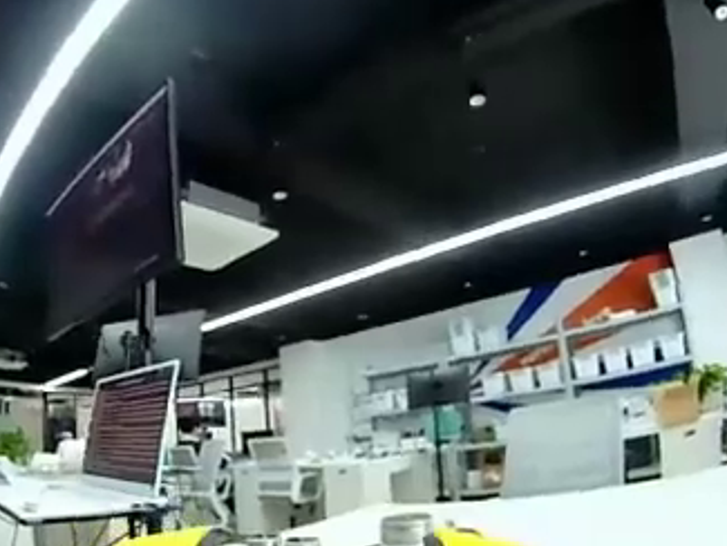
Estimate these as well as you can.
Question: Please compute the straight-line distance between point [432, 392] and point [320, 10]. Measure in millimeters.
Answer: 3222 mm

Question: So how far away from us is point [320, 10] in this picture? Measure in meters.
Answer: 2.175 m

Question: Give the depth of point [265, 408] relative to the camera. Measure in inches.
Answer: 211.2 in

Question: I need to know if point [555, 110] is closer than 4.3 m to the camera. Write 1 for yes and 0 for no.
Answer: 1

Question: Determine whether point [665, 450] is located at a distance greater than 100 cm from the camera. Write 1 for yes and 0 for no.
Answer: 1

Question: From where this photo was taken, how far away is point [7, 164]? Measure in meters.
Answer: 2.135 m

